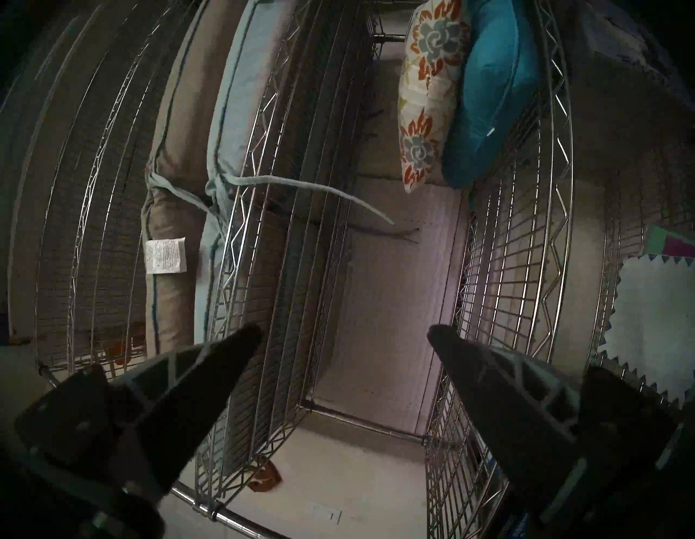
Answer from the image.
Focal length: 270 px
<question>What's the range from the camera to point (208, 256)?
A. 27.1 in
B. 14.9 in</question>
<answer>B.</answer>
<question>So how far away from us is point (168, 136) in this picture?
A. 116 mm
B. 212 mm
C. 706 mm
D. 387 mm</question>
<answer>D.</answer>
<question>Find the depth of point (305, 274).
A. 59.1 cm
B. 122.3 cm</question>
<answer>A.</answer>
